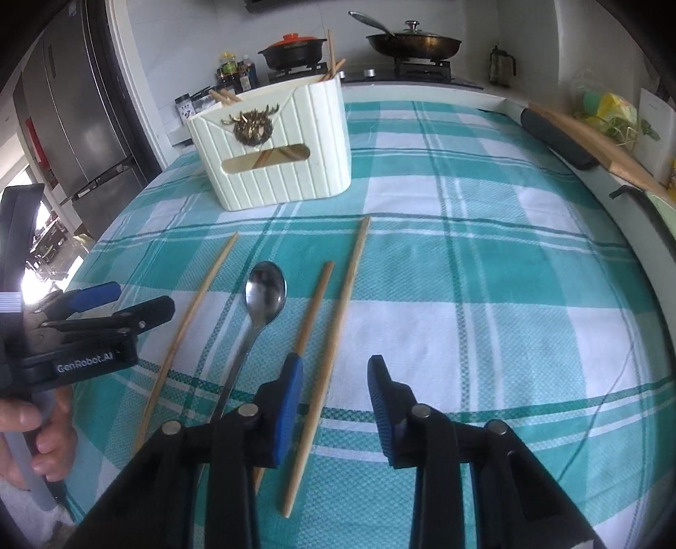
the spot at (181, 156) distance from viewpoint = 21.7 inches
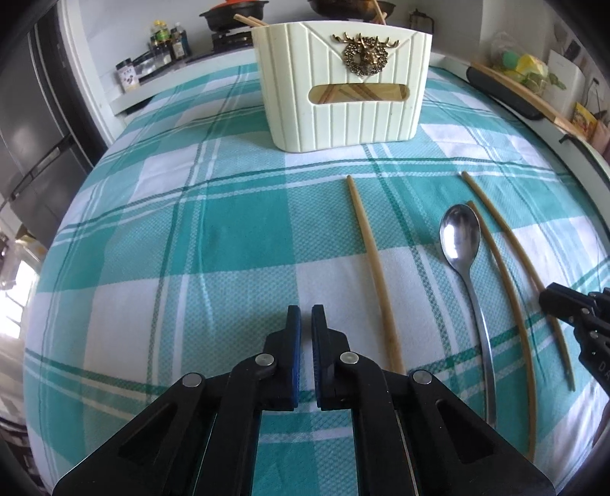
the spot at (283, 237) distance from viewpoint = 6.3 inches
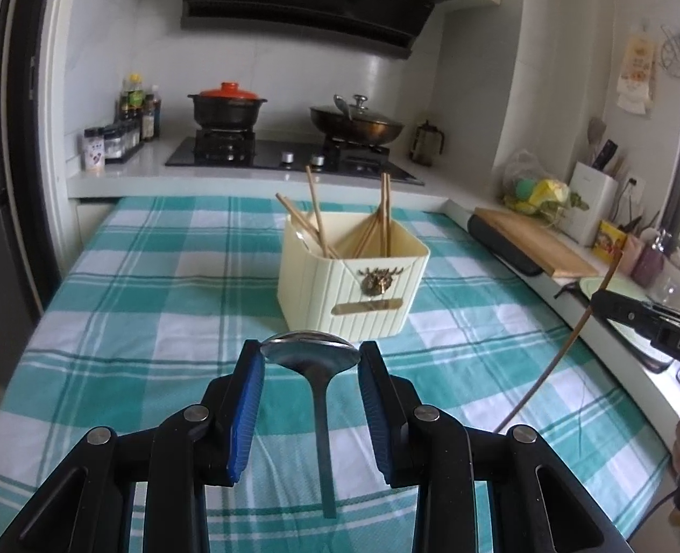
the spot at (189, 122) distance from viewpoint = 43.2 inches
